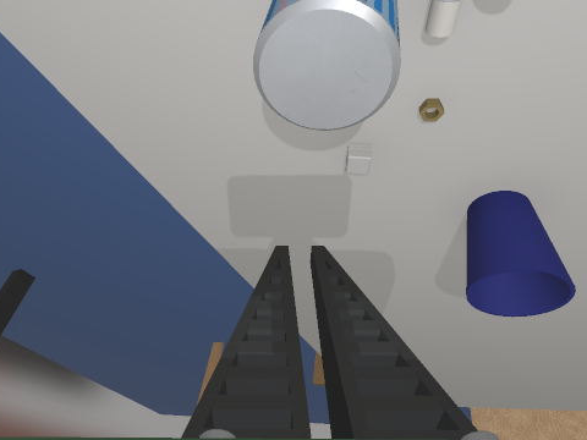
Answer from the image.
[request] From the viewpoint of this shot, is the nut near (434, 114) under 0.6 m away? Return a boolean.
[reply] True
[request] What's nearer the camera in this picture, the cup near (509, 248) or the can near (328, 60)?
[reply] The can.
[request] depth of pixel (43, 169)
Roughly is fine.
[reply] 1.81 m.
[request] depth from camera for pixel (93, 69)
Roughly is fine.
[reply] 0.35 m.
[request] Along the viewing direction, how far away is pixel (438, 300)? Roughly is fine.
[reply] 0.56 m.
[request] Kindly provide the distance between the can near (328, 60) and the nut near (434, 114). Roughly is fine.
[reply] 0.17 m.
